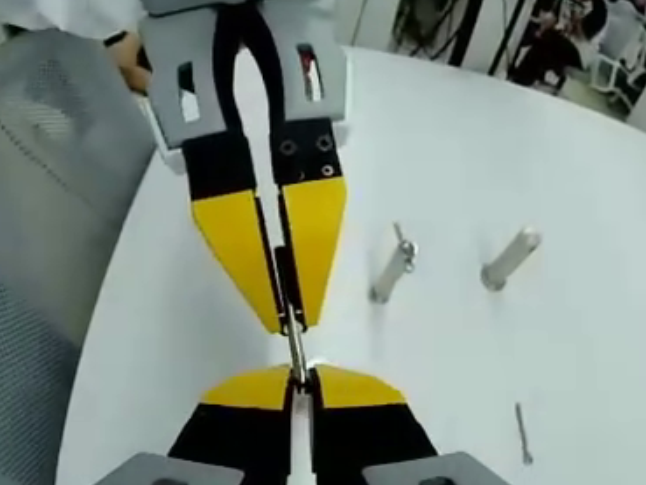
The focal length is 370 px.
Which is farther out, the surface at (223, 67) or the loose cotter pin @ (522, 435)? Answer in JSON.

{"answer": "loose cotter pin @ (522, 435)"}

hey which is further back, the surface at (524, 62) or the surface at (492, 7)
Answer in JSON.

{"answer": "surface at (524, 62)"}

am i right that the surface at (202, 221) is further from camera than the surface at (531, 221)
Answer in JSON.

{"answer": false}

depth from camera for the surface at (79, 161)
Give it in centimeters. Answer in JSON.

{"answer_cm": 26.9}

